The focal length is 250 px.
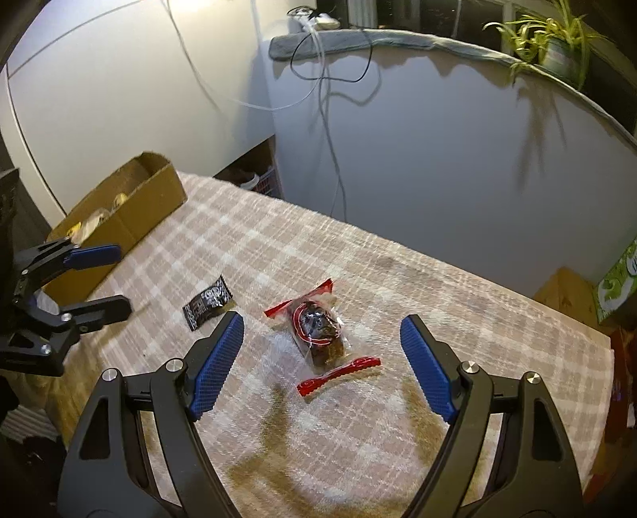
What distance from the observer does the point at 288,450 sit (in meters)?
0.120

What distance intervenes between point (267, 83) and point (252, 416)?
746mm

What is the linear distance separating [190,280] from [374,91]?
0.519 metres

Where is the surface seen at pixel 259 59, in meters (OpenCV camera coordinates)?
(-0.166, -0.527, 0.508)

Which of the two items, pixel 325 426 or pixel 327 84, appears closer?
pixel 325 426

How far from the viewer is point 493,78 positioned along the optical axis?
11.28 inches

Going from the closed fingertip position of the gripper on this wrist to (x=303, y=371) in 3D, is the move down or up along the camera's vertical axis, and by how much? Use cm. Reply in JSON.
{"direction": "down", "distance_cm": 4.7}

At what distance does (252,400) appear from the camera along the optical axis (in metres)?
0.144

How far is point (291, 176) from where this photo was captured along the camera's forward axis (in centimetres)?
80.8

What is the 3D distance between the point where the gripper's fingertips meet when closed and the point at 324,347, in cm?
2.1

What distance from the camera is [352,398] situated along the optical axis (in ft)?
0.463

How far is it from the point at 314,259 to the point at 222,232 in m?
0.110

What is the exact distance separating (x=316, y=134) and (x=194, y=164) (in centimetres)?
33.6

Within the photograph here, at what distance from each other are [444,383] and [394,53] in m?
0.553

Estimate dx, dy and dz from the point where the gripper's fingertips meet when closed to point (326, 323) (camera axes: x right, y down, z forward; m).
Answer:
(0.003, 0.007, 0.014)

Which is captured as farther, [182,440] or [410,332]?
[410,332]

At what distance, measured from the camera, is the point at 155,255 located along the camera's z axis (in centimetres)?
24.0

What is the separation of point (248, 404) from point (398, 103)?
57.4cm

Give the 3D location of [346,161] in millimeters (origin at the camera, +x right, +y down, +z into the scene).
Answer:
(74, -248, 639)

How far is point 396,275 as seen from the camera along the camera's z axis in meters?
0.198

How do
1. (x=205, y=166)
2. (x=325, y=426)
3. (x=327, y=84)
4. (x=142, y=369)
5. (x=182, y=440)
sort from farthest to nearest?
(x=205, y=166) > (x=327, y=84) > (x=142, y=369) > (x=325, y=426) > (x=182, y=440)

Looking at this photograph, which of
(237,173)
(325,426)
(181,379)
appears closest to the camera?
(181,379)

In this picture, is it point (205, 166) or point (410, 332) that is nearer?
point (410, 332)

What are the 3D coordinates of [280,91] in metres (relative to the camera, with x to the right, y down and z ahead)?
(-0.110, -0.450, 0.576)

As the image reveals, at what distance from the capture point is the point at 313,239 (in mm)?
233

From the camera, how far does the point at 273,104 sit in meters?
0.621

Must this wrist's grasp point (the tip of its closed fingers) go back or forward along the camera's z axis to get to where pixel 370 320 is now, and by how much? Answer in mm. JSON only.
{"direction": "forward", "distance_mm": 47}
